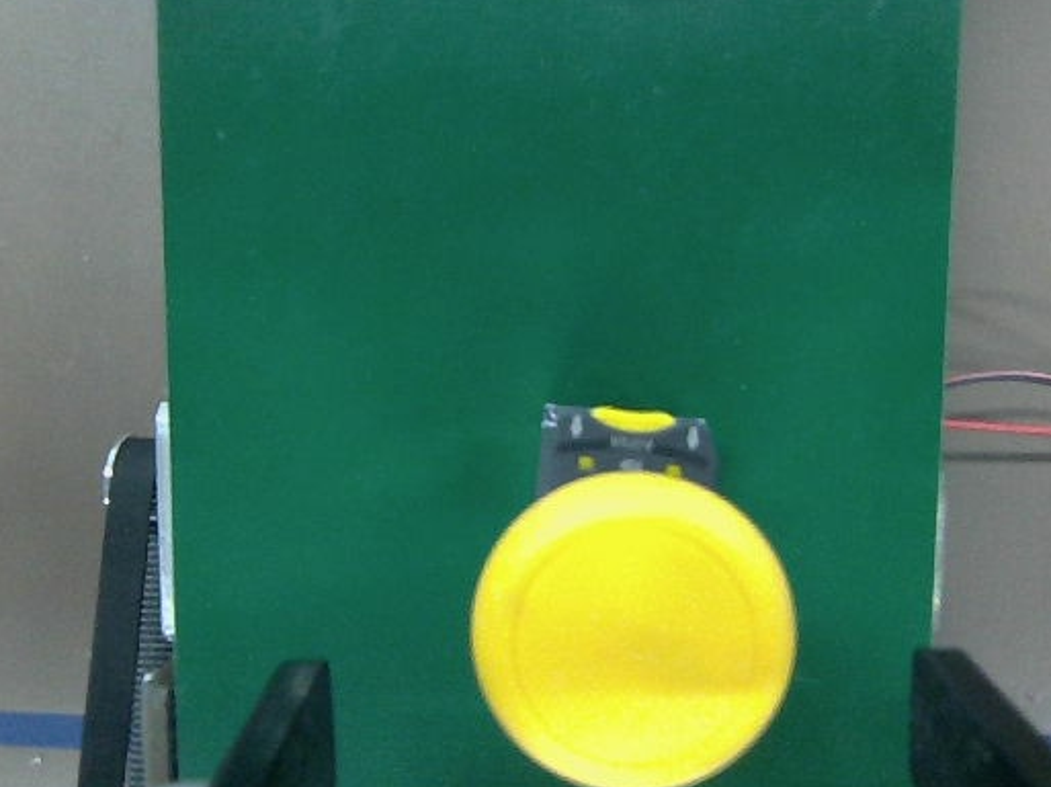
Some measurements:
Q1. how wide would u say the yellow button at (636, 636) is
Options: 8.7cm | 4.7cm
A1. 4.7cm

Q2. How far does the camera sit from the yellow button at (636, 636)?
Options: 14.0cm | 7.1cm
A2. 14.0cm

